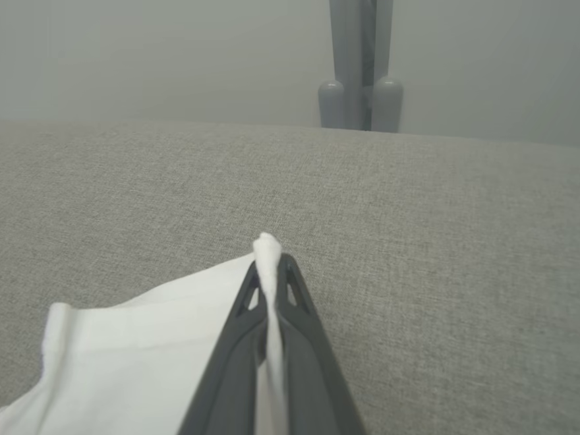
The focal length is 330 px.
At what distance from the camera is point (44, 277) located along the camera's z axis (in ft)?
0.543

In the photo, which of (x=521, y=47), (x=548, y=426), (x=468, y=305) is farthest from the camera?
(x=521, y=47)

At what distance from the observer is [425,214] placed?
0.156 m

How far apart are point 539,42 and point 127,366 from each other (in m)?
0.461

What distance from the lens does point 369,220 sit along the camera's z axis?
0.158 metres

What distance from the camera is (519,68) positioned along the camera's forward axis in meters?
0.374

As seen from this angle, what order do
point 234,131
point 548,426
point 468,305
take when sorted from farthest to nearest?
point 234,131 > point 468,305 > point 548,426

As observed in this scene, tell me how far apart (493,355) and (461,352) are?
0.010 metres

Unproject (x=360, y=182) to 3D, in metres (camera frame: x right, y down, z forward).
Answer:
(0.037, -0.018, 0.176)

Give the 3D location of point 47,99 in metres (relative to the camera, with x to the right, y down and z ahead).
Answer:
(-0.536, -0.263, 0.692)

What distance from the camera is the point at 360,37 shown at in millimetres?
411

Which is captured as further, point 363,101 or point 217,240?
point 363,101

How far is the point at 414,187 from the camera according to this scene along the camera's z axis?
0.170 meters

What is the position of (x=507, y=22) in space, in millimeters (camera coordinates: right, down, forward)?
(220, -198, 347)

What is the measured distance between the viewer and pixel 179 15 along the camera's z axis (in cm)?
45.4

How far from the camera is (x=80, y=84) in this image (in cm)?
62.1

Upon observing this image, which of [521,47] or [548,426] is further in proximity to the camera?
[521,47]

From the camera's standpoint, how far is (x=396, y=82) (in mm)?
437

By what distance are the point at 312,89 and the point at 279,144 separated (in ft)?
0.982

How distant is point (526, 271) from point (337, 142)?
121mm

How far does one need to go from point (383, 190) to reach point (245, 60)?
0.386 metres

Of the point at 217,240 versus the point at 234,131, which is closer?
the point at 217,240

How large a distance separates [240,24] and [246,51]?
0.035 metres
